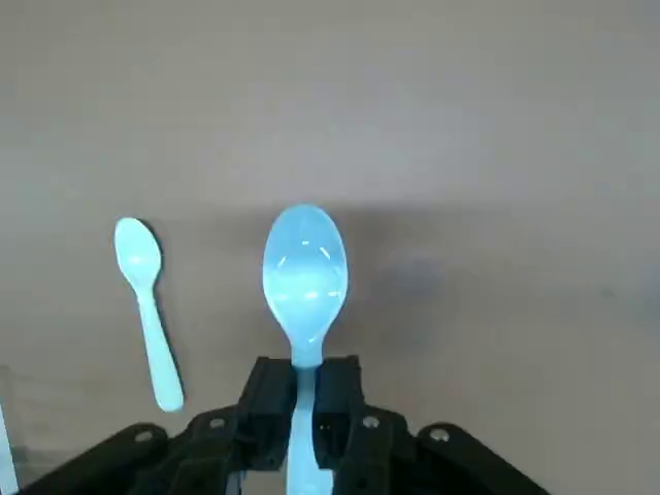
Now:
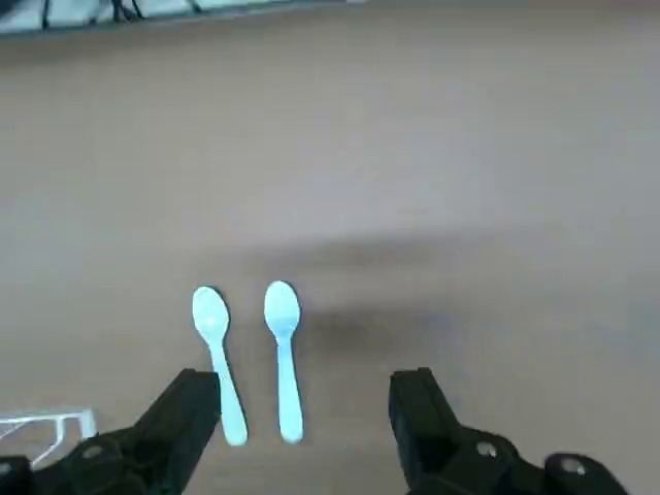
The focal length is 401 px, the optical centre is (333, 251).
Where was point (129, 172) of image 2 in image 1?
[29, 58]
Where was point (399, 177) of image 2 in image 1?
[385, 85]
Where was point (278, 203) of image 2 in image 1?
[228, 111]
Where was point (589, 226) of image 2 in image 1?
[619, 162]
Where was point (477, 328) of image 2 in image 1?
[470, 283]
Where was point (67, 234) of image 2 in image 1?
out of view
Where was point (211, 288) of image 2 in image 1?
[140, 217]
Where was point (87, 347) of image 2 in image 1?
out of view
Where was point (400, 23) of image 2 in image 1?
out of view
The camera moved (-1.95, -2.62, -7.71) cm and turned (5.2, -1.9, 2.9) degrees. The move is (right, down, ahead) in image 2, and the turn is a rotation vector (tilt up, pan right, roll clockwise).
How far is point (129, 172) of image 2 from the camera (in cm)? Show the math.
Match in image 1: (29, 58)
Lens distortion: small
Corrected for the turn = (29, 58) rotated by (-5.2, 1.9, -2.9) degrees = (52, 119)
Shift in x = 52 − 129 = -77 px
Pixels from centre = 52 − 333 = -281 px
Depth = (focal length × move right − pixels from centre × move ahead) / shift = (401 × (-1.95) − (-281) × (-7.71)) / (-77) = (-781.95 − 2166.51) / (-77) = -2948.46 / (-77) = 38.3 cm
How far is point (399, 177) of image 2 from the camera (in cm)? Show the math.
Match in image 1: (385, 85)
Lens distortion: small
Corrected for the turn = (385, 85) rotated by (-5.2, 1.9, -2.9) degrees = (389, 123)
Shift in y = 123 − 177 = -54 px
Pixels from centre = 123 − 251 = -128 px
Depth = (focal length × move down − pixels from centre × move ahead) / shift = (401 × (-2.62) − (-128) × (-7.71)) / (-54) = (-1050.62 − 986.88) / (-54) = -2037.5 / (-54) = 37.7 cm
